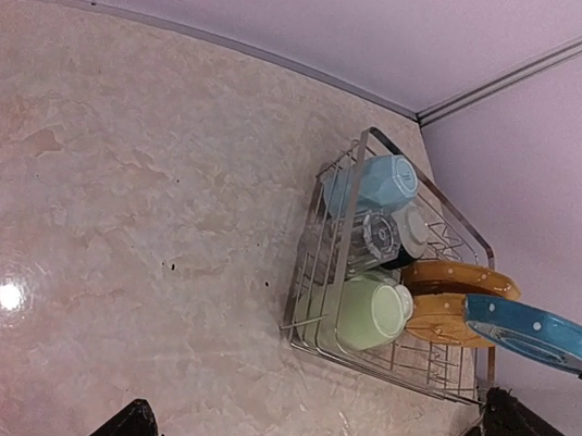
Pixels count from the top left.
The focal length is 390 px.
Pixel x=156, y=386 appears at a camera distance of 32.9 cm.
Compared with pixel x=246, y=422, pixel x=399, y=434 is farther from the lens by 14.6 cm.
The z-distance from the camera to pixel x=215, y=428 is 35.2 cm.
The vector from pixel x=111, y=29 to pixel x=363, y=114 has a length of 48.2 cm.
